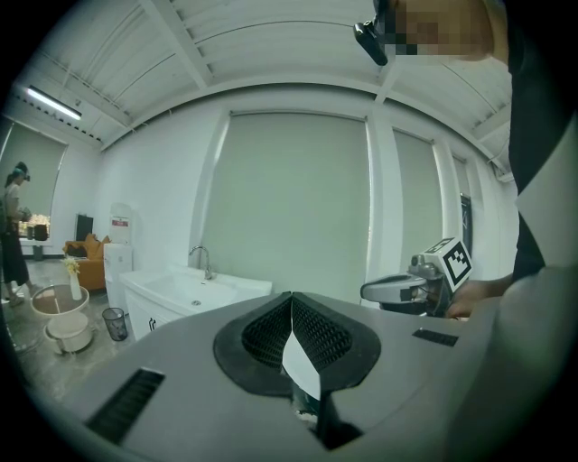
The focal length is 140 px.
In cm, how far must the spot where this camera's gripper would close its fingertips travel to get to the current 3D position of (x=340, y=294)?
125.5

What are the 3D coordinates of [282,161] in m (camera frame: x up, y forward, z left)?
(0.638, 1.261, 0.078)

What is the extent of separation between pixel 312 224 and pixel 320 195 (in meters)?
0.279

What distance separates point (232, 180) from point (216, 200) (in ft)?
0.845

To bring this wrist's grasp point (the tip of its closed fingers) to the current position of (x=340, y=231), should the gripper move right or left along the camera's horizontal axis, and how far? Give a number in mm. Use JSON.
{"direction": "right", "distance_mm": 448}

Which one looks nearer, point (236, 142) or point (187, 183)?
point (187, 183)

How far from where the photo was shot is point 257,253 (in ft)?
3.919

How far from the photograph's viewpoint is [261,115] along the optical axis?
1.330 meters

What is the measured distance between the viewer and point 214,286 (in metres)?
0.900

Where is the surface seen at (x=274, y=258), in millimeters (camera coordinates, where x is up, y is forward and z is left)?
(-280, 1185, 143)

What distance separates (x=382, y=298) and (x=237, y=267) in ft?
4.012

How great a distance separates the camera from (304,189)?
48.37 inches

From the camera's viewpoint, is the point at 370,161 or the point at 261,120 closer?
the point at 370,161

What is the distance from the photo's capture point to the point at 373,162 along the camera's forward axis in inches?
46.46

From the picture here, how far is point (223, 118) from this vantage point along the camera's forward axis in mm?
1252

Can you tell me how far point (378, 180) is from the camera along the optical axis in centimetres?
109.6

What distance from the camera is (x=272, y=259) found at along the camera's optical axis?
1185 mm

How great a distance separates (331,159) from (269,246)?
1.040 metres

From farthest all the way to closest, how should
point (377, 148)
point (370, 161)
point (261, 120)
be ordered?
point (261, 120) > point (370, 161) > point (377, 148)

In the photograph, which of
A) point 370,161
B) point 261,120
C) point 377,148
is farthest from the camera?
point 261,120

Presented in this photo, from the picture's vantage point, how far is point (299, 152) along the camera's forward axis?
126.3cm

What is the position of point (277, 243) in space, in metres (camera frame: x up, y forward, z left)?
(-0.144, 1.195, 0.110)

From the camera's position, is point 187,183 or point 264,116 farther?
point 264,116

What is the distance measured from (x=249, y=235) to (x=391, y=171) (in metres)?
1.441

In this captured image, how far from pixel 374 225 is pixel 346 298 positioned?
28.39 inches

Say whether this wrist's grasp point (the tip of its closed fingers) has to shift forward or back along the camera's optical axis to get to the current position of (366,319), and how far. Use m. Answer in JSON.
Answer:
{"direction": "back", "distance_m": 0.053}

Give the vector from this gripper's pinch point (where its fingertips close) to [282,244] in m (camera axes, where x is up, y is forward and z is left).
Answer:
(-0.098, 1.083, 0.078)
